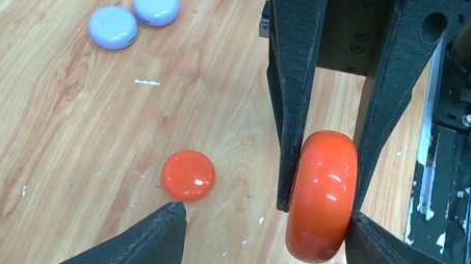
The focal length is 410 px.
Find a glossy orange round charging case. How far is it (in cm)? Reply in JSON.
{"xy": [324, 181], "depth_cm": 13.2}
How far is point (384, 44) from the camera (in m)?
0.14
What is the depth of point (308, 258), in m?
0.14
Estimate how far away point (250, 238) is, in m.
0.38
